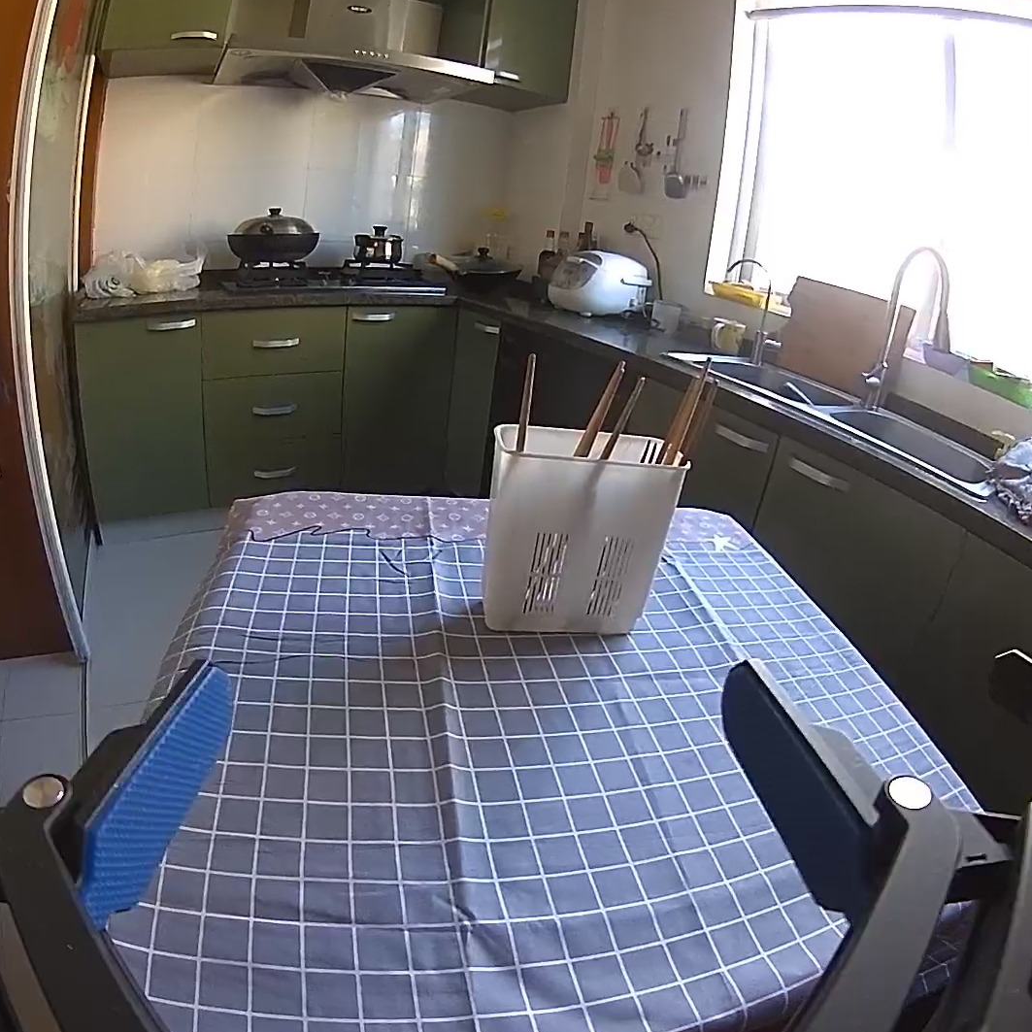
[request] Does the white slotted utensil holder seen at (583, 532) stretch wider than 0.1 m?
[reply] Yes.
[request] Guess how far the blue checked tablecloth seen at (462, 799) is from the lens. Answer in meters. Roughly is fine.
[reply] 0.33
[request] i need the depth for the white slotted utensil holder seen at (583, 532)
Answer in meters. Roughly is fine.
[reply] 0.44
